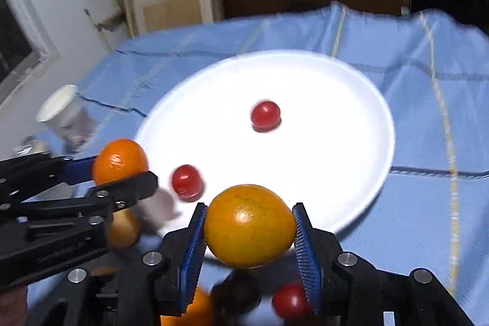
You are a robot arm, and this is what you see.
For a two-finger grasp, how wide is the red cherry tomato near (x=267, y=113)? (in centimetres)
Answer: 3.0 centimetres
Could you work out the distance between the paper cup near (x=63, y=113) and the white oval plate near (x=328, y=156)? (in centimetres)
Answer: 33.4 centimetres
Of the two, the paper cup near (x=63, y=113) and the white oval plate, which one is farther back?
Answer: The paper cup
